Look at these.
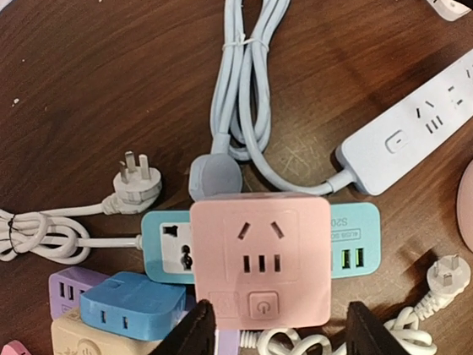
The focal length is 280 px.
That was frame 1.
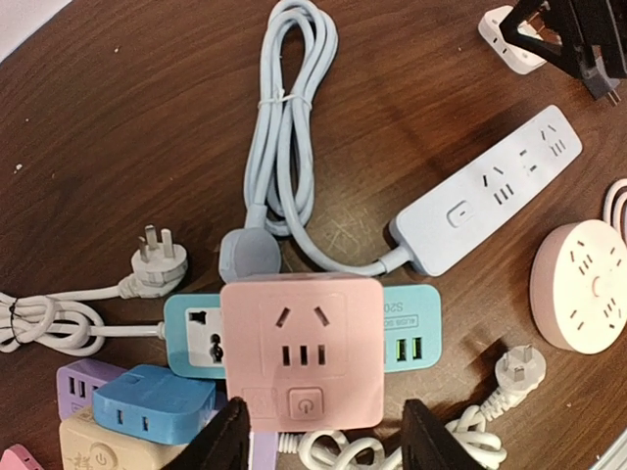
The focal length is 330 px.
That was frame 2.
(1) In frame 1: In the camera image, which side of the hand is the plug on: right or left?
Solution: right
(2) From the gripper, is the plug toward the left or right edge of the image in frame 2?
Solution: right
